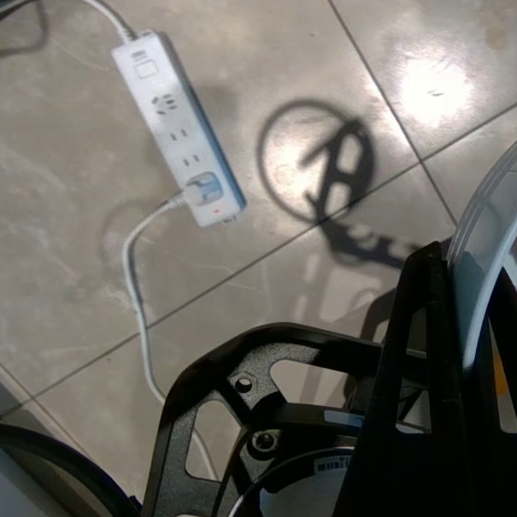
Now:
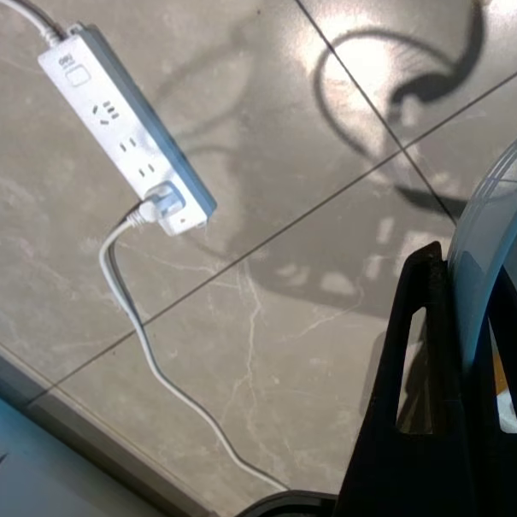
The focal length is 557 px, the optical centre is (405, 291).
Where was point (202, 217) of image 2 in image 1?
[235, 210]
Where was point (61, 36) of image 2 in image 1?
[135, 36]
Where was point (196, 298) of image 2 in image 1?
[209, 300]
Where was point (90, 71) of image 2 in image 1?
[158, 65]
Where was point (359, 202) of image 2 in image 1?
[378, 209]
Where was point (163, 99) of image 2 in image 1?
[215, 101]
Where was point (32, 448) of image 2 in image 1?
out of view
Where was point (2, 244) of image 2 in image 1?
[18, 234]
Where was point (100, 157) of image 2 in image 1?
[142, 151]
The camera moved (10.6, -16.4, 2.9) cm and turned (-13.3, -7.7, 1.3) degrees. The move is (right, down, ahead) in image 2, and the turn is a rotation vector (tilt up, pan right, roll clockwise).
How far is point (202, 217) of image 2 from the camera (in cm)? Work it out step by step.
Same point in image 1: (235, 210)
Lens distortion: small
With the camera's turn undone = (235, 210) rotated by (13.3, 7.7, -1.3) degrees = (303, 79)
Shift in y = 79 - 217 = -138 px
Pixels from centre = 79 - 291 = -212 px
Depth = (focal length × move down - pixels from centre × move ahead) / shift = (557 × (-16.4) - (-212) × 2.9) / (-138) = (-9134.8 - (-614.8)) / (-138) = -8520 / (-138) = 61.7 cm
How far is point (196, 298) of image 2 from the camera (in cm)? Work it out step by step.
Same point in image 1: (209, 300)
Lens distortion: small
With the camera's turn undone = (209, 300) rotated by (13.3, 7.7, -1.3) degrees = (286, 174)
Shift in y = 174 - 298 = -124 px
Pixels from centre = 174 - 291 = -117 px
Depth = (focal length × move down - pixels from centre × move ahead) / shift = (557 × (-16.4) - (-117) × 2.9) / (-124) = (-9134.8 - (-339.3)) / (-124) = -8795.5 / (-124) = 70.9 cm
